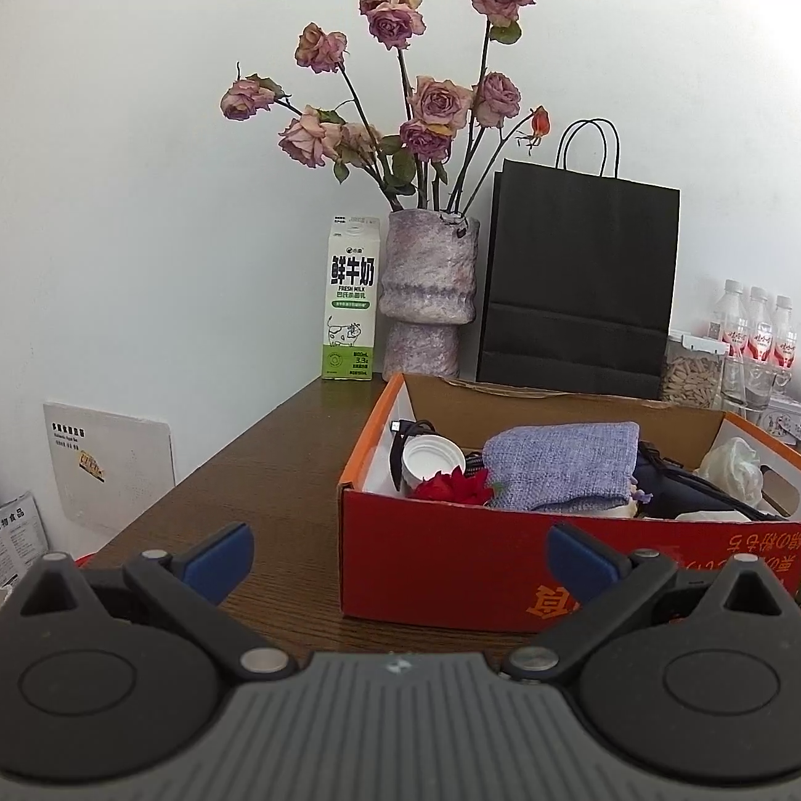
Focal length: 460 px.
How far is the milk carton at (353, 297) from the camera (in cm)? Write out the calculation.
True size ≈ 7.0 cm
Opposite edges: (326, 296), (376, 299)
Size in pixels = √((376 - 326)² + (299 - 296)²) = 50 px
Depth = focal length × true size / size in pixels = 460 × 7.0 / 50 = 64.4 cm
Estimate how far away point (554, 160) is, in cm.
59.2
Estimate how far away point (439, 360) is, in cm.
62.0
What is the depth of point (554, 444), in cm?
26.5
